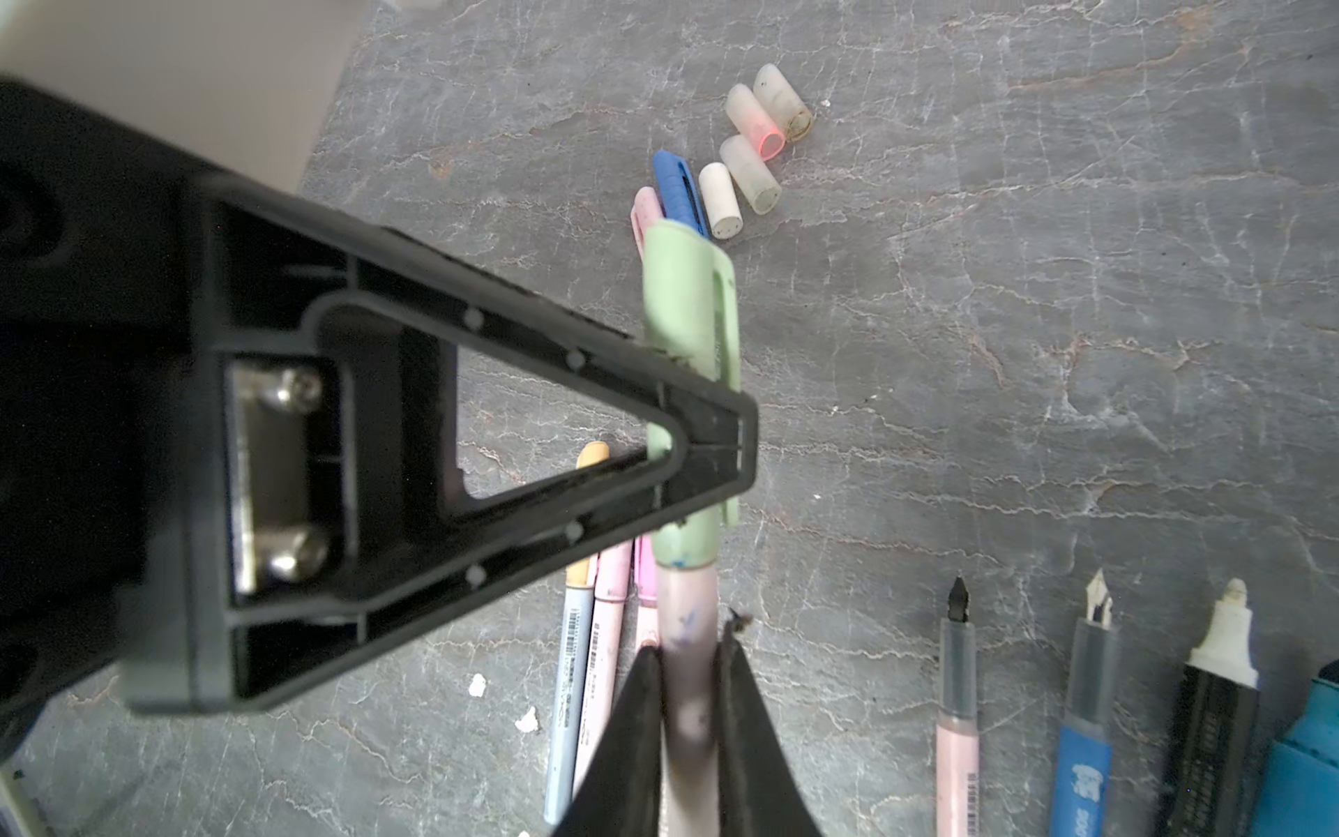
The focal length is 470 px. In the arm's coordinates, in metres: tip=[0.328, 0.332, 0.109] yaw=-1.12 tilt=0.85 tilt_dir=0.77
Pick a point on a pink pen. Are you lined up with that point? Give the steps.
Pink pen: at (607, 669)
Where the gripper would land, going straight down: (683, 676)
Offset right in the image ≈ -0.063 m
Offset up in the image ≈ -0.015 m
Image right, in the arm's axes = (cos(yaw), sin(yaw)) = (cos(-1.12), sin(-1.12)) = (0.436, -0.900)
Image up, in the arm's axes = (-sin(yaw), cos(yaw)) = (0.900, 0.436)
Move = offset right * image right + offset up * image up = -0.063 * (0.436, -0.900) + (-0.015) * (0.900, 0.436) = (-0.041, 0.050) m
Target = tip + move = (0.328, 0.332) + (-0.041, 0.050) = (0.287, 0.382) m
Distance to move = sqrt((-0.041)^2 + 0.050^2) = 0.065 m
Lined up (within 0.02 m)? 0.065 >= 0.02, so no
